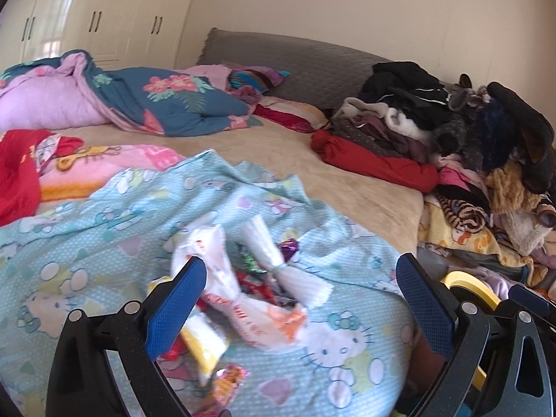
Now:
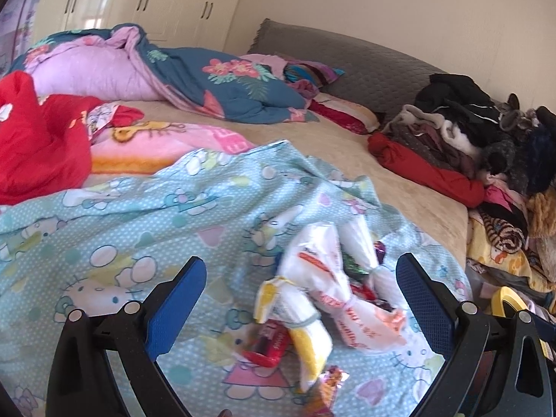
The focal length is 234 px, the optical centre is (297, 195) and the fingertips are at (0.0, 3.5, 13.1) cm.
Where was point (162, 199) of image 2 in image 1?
[93, 219]
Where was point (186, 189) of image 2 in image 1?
[114, 207]
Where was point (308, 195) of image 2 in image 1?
[224, 201]
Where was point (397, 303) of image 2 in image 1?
[305, 301]
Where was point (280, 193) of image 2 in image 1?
[197, 201]
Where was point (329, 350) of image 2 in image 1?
[223, 348]
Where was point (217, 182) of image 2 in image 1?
[140, 198]
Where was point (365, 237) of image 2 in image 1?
[263, 235]
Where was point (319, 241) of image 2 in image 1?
[203, 243]
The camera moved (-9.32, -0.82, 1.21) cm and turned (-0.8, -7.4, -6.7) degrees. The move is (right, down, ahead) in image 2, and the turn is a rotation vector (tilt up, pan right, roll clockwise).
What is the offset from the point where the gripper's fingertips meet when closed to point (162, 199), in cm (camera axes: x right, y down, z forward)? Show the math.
Same point in image 1: (93, 219)
Lens distortion: too large to triangulate
Estimated depth ≈ 27.6 cm
Right of the camera ≈ -18.1 cm
Down from the camera ≈ 0.6 cm
Offset = (right, down, depth) − fingertips = (-18.1, 0.6, 27.6) − (0.0, 3.5, 13.1) = (-18.1, -2.9, 14.5) cm
Between the fingers? no
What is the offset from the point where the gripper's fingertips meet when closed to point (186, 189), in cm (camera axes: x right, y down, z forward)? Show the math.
Same point in image 1: (114, 207)
Lens distortion: too large to triangulate
Estimated depth ≈ 31.3 cm
Right of the camera ≈ -16.2 cm
Down from the camera ≈ -0.9 cm
Offset = (right, down, depth) − fingertips = (-16.2, -0.9, 31.3) − (0.0, 3.5, 13.1) = (-16.2, -4.4, 18.2) cm
Between the fingers? no
